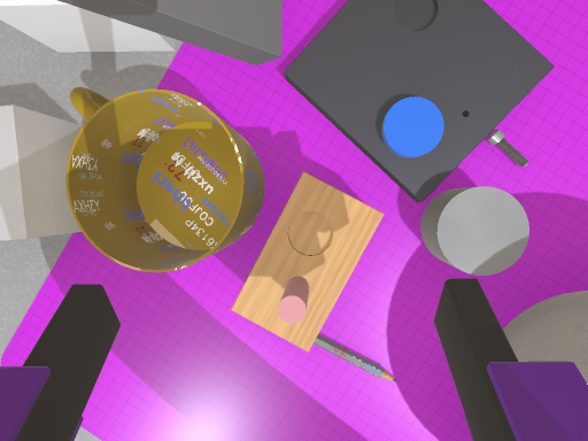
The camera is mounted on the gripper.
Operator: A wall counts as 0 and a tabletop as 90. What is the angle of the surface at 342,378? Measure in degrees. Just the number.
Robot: 90
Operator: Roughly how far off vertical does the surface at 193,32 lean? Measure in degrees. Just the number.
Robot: 0
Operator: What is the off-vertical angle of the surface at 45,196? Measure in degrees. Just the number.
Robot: 0
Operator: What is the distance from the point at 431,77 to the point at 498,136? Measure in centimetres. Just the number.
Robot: 6
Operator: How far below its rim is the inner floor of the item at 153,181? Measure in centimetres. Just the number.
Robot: 7
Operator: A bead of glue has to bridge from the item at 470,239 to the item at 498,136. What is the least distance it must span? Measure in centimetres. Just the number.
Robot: 3
